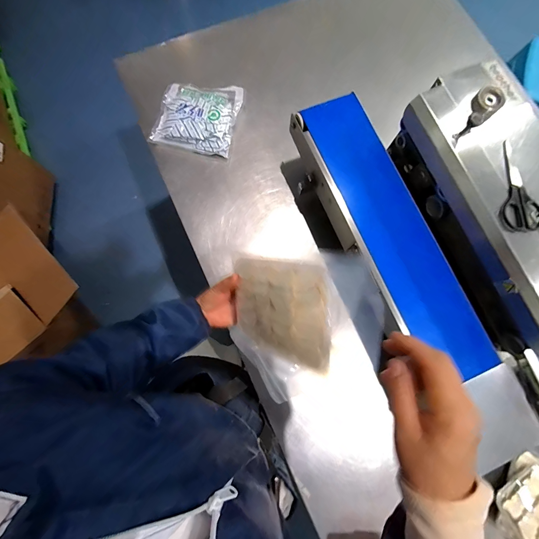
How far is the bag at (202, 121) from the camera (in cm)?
73.4
